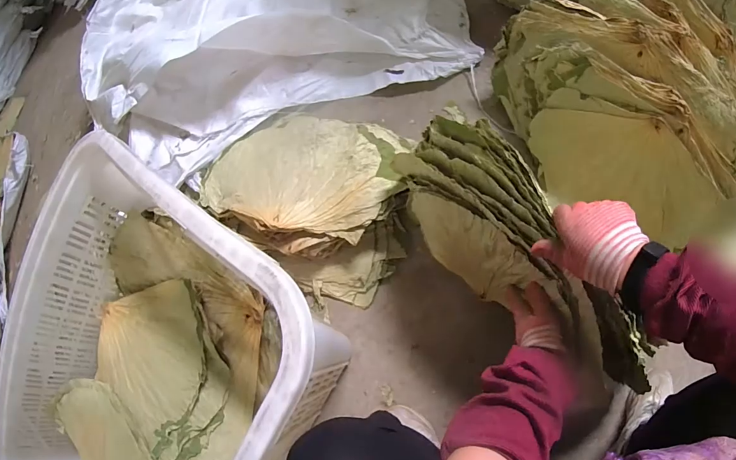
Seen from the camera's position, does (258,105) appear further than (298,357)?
Yes

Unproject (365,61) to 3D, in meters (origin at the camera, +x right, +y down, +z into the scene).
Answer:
(-0.022, -0.402, 0.883)

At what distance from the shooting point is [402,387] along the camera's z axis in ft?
2.226

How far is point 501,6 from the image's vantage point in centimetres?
88.9

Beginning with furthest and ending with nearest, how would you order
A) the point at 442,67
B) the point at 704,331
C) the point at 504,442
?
the point at 442,67, the point at 504,442, the point at 704,331

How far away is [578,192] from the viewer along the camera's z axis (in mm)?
667

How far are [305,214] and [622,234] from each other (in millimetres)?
534

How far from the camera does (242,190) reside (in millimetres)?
797

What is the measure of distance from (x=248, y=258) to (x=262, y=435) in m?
0.170

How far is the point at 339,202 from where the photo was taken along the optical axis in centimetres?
72.2

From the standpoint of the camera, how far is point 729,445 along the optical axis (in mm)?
175

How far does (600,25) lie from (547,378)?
0.598 m

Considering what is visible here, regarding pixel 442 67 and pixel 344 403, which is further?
pixel 442 67

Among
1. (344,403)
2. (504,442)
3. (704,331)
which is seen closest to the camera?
(704,331)

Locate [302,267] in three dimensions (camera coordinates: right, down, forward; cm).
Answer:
(-12.9, 7.0, 75.6)

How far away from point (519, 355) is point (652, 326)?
16.0 cm

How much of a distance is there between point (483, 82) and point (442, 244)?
411 mm

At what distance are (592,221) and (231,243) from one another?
369 mm

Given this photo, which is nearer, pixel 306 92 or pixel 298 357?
pixel 298 357

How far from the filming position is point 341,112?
888mm

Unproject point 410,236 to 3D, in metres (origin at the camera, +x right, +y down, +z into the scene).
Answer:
(0.082, 0.013, 0.753)

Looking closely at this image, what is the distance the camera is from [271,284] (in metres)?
0.366

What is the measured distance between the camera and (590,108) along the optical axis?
58.5cm
